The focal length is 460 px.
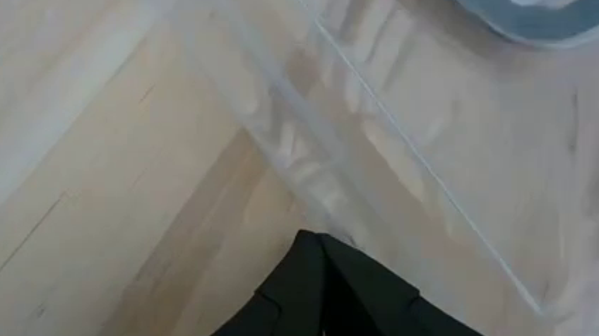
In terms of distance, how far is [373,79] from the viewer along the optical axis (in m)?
0.138

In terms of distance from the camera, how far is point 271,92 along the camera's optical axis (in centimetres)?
12.7

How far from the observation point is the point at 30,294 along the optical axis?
8.8 centimetres

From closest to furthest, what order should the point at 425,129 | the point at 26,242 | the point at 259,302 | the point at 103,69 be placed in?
the point at 259,302, the point at 26,242, the point at 103,69, the point at 425,129

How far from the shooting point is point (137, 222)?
102 mm

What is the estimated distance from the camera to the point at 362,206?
128 mm

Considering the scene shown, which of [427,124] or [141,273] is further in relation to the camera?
[427,124]

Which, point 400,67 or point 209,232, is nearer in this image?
point 209,232

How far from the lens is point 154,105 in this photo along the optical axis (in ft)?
0.377

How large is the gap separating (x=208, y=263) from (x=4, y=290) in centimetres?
4.3

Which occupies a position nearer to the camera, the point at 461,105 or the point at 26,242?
the point at 26,242

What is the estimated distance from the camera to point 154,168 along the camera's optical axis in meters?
0.111

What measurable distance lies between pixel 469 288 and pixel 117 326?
9.4cm

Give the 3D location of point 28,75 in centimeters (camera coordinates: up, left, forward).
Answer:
(2.2, 6.4, 10.4)

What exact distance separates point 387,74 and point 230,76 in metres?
0.047

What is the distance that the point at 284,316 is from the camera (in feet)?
0.212

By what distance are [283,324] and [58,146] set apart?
0.072 meters

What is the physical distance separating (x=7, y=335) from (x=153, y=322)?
0.028 m

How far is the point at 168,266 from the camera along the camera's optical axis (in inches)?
4.08

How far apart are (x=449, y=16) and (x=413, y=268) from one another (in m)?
0.080

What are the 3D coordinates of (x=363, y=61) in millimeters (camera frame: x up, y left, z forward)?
(31, -19, 138)

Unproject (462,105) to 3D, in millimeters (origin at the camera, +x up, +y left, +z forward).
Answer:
(19, -50, 145)

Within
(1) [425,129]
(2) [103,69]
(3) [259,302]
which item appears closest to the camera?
(3) [259,302]
